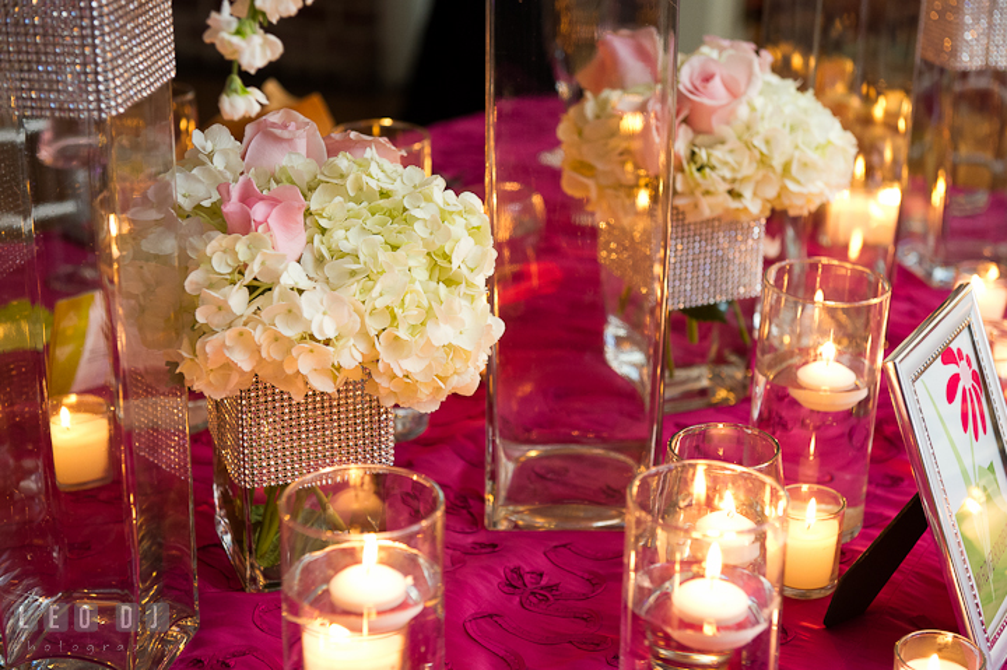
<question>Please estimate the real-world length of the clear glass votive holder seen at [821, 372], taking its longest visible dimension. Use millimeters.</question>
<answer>Probably 204 millimeters.</answer>
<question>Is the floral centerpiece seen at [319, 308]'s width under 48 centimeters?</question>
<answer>yes</answer>
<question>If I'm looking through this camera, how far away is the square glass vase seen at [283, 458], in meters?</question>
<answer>Maybe 1.075 meters.</answer>
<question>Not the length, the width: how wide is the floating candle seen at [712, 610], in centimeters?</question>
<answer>I'd say 5.9 centimeters.</answer>
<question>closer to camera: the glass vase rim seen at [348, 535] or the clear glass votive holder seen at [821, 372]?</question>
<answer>The glass vase rim is in front.</answer>
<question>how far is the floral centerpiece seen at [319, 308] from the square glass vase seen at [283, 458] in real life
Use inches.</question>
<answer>About 5.2 inches, straight-line.</answer>
